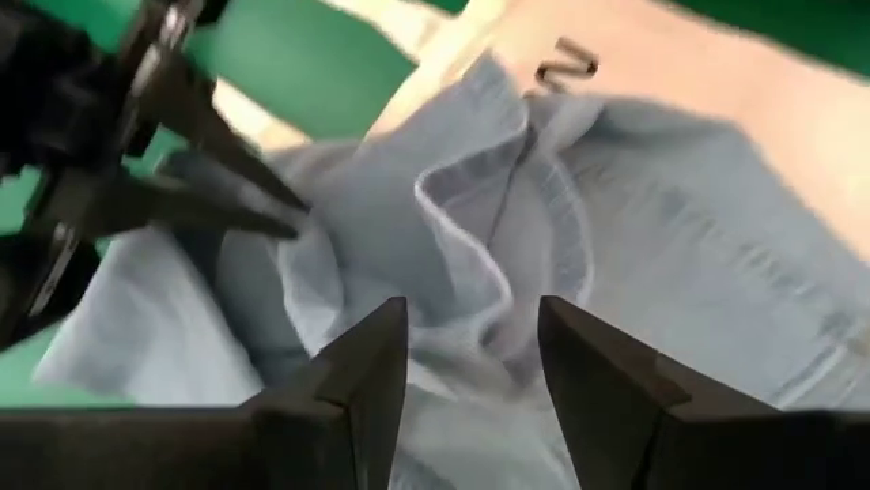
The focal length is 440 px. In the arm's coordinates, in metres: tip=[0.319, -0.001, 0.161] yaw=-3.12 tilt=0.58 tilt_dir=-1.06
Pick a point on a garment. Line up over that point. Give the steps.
Garment: at (468, 294)
Going straight down, the gripper lands at: (525, 317)
Gap right in the picture: about -0.026 m
Gap up in the picture: about 0.012 m
Picture right, in the arm's axes = (cos(yaw), sin(yaw)) = (cos(-3.12), sin(-3.12)) = (-1.000, -0.022)
Picture up, in the arm's axes = (-sin(yaw), cos(yaw)) = (0.022, -1.000)
Move = gap right * picture right + gap up * picture up = -0.026 * (-1.000, -0.022) + 0.012 * (0.022, -1.000) = (0.026, -0.011) m
New position = tip + move = (0.319, -0.001) + (0.026, -0.011) = (0.345, -0.012) m
Length of the move = sqrt(0.026^2 + (-0.011)^2) = 0.028 m
Already lined up (within 0.02 m)? 0.028 >= 0.02, so no
